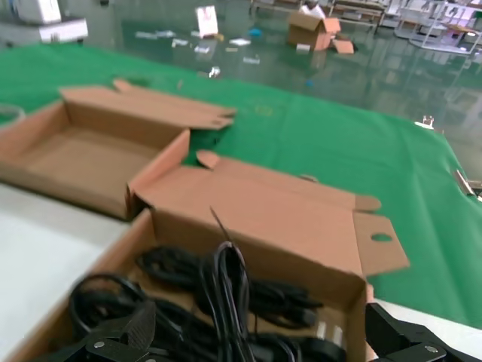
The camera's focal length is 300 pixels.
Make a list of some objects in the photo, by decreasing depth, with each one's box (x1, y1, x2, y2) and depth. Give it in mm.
1. open brown cardboard box: [287, 11, 340, 51]; 3861 mm
2. green cloth: [0, 44, 482, 327]; 581 mm
3. open brown cardboard box: [0, 81, 235, 219]; 503 mm
4. open brown cardboard box: [8, 151, 408, 362]; 342 mm
5. black cable bundle: [137, 246, 322, 329]; 290 mm
6. black cable bundle: [200, 241, 255, 362]; 241 mm

